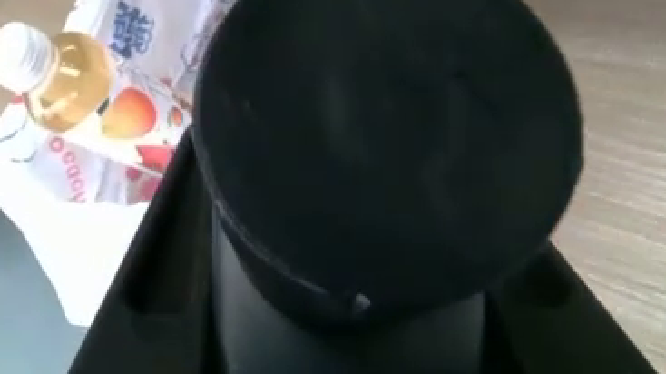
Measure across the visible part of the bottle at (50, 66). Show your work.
Real size ≈ 5.6 cm
Edge pixels: (24, 94), (81, 34)
Size in the image = √((81 − 24)² + (94 − 34)²) = 83 px
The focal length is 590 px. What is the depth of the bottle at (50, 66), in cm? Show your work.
Depth = focal length × real size / size in the image = 590 × 5.6 / 83 = 39.8 cm
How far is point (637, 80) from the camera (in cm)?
33.8
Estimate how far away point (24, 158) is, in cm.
49.3
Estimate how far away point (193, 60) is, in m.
0.524
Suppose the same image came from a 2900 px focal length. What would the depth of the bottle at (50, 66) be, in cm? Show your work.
Depth = focal length × real size / size in the image = 2900 × 5.6 / 83 = 195.7 cm
